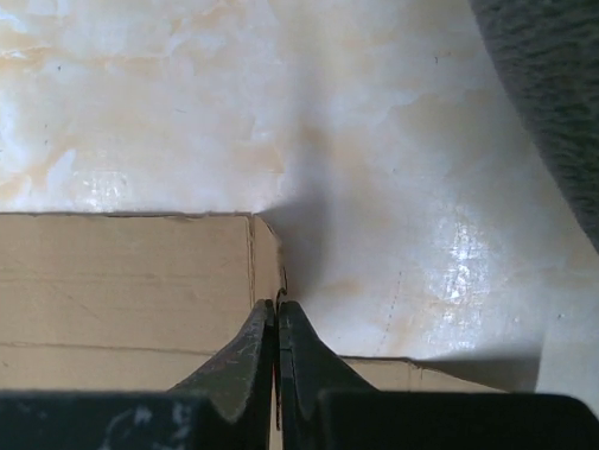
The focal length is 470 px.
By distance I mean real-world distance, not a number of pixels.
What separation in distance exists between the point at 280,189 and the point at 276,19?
0.191ft

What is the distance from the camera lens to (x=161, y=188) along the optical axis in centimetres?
17.9

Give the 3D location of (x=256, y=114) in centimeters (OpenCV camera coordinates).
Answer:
(-1.5, -4.0, 16.9)

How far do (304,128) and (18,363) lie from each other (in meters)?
0.167

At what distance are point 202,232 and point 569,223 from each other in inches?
5.33

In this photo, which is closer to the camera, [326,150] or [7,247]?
[326,150]

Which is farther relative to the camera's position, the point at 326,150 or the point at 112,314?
the point at 112,314

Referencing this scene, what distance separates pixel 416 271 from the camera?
17.7 centimetres

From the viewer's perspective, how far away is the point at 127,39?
0.550ft

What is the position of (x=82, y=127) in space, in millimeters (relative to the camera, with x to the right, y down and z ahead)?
(-83, -37, 177)

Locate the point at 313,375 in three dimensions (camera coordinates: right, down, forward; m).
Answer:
(0.003, 0.027, 0.084)

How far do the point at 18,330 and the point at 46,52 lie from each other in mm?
119

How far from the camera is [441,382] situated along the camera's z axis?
18.6 cm

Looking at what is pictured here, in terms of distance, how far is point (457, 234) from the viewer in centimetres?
17.2

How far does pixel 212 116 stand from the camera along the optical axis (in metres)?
0.171

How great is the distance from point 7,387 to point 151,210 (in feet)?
0.381

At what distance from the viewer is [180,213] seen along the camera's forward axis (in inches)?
7.13

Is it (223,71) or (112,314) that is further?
(112,314)

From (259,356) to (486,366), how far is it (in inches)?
4.95

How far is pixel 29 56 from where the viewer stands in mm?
172

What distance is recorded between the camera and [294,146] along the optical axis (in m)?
0.171
